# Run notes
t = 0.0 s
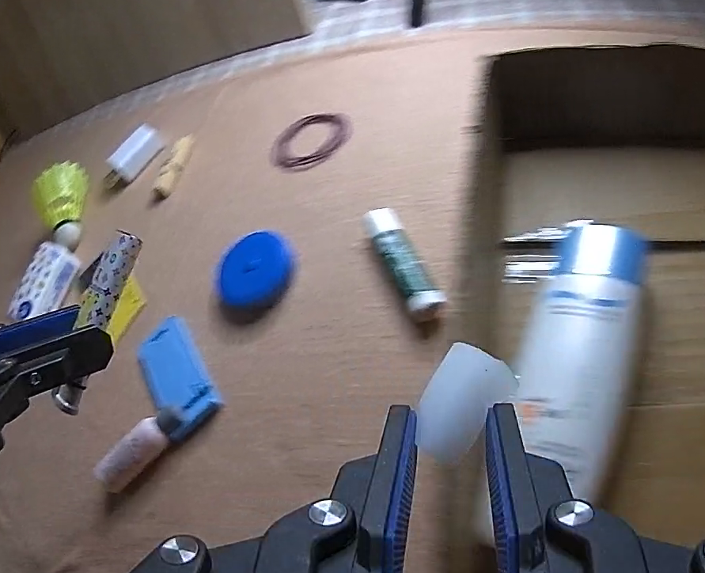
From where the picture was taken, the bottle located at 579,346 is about 0.170m away.
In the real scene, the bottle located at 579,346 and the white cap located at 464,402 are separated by 0.081m, point to point.
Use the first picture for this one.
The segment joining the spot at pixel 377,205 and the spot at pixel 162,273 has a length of 0.163m.
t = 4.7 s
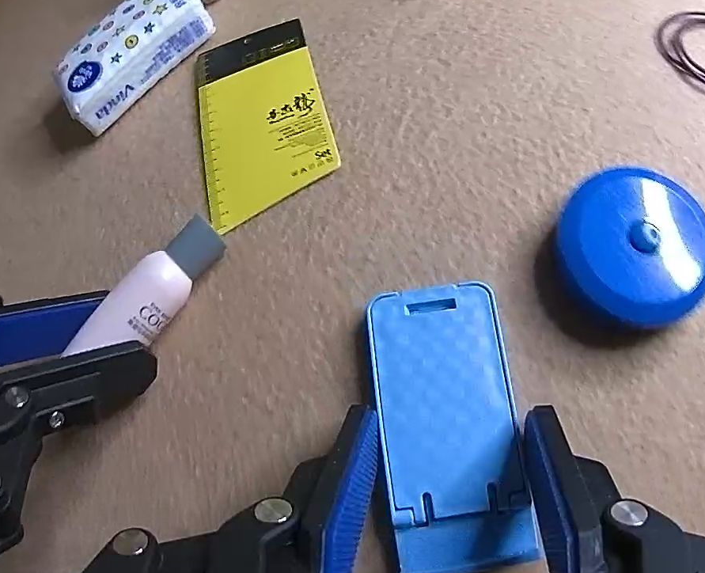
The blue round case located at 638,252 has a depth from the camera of 0.116m.
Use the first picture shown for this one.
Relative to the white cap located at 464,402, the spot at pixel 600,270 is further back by 0.071m.
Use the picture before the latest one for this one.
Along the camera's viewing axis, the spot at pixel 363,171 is 0.310m out.
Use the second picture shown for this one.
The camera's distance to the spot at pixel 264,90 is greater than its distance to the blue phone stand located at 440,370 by 0.058m.
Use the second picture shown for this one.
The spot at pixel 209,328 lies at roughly 0.154m from the camera.
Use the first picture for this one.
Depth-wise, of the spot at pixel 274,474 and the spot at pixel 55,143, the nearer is the spot at pixel 274,474.
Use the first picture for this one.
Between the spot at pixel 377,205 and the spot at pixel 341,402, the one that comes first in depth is the spot at pixel 341,402.
